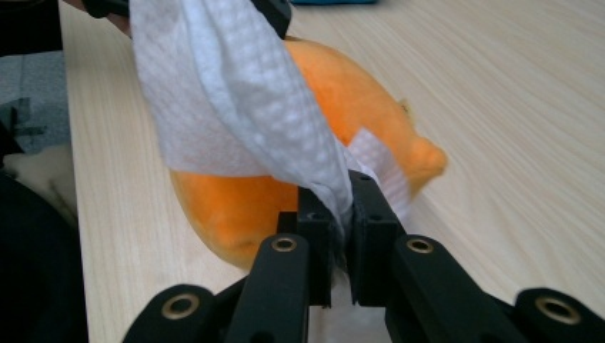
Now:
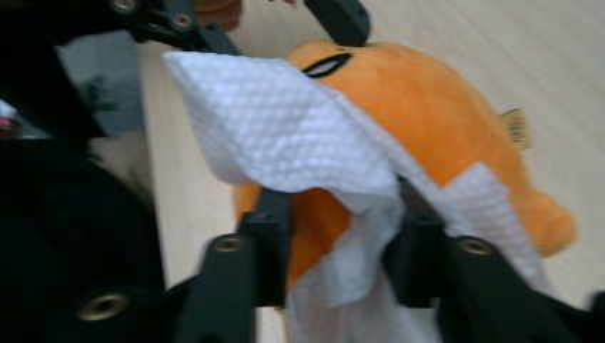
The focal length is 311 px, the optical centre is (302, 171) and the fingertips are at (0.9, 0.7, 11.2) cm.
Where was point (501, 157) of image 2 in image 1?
[376, 122]
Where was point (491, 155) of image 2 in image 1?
[371, 122]
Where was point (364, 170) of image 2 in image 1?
[246, 127]
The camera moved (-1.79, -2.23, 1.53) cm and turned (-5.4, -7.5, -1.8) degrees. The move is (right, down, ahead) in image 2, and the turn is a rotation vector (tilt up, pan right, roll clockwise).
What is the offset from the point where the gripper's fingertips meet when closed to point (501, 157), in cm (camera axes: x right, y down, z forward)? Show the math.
Match in image 1: (376, 122)
Lens distortion: small
Without the rotation = (376, 122) rotated by (5.4, 7.5, 1.8) degrees = (425, 92)
Disparity in x = 425 - 501 = -76 px
Pixels from centre = 425 - 302 = 123 px
Depth = (focal length * move right - pixels from centre * move ahead) / disparity = (311 * (-1.79) - 123 * 1.53) / (-76) = (-556.69 - 188.19) / (-76) = -744.88 / (-76) = 9.8 cm
Right of the camera = (x - centre x) * depth / focal length = (501 - 302) * 9.8 / 311 = 6.3 cm
Down from the camera = (y - centre y) * depth / focal length = (157 - 171) * 9.8 / 311 = -0.4 cm
From the fingertips = (right, down, depth) - fingertips = (6.3, -0.4, 9.8) - (0.9, 0.7, 11.2) = (5.4, -1.1, -1.4) cm
Between the fingers? no
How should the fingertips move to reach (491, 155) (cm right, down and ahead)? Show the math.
Match in image 1: (371, 122)
Lens distortion: small
Without the rotation = (371, 122) rotated by (5.4, 7.5, 1.8) degrees = (419, 92)
Disparity in x = 419 - 491 = -72 px
Pixels from centre = 419 - 302 = 117 px
Depth = (focal length * move right - pixels from centre * move ahead) / disparity = (311 * (-1.79) - 117 * 1.53) / (-72) = (-556.69 - 179.01) / (-72) = -735.7 / (-72) = 10.2 cm
Right of the camera = (x - centre x) * depth / focal length = (491 - 302) * 10.2 / 311 = 6.2 cm
Down from the camera = (y - centre y) * depth / focal length = (155 - 171) * 10.2 / 311 = -0.5 cm
From the fingertips = (right, down, depth) - fingertips = (6.2, -0.5, 10.2) - (0.9, 0.7, 11.2) = (5.3, -1.2, -1.0) cm
Between the fingers? no
